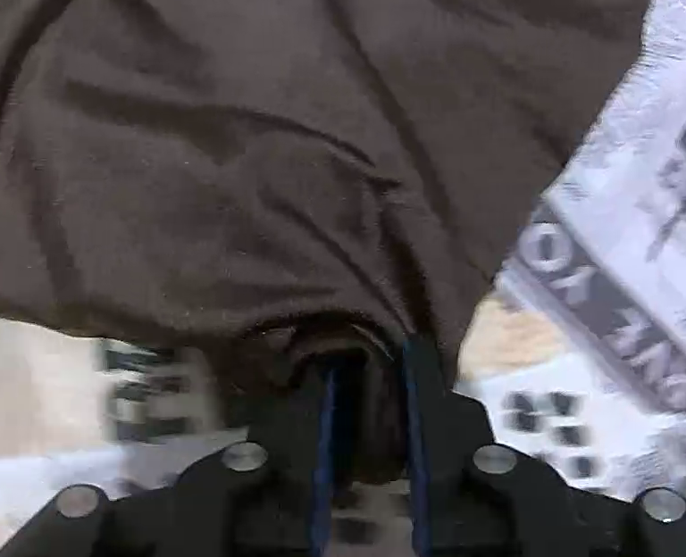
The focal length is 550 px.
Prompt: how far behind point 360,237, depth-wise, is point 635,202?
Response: 3.5 cm.

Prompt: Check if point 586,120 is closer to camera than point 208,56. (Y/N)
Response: N.

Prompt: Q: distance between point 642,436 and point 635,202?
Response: 7.8 cm.

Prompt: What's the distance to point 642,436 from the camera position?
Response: 15.1 cm.

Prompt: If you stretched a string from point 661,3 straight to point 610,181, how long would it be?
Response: 10.2 cm.

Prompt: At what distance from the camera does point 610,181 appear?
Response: 16.6 cm.

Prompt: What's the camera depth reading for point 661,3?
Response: 18.8 cm.

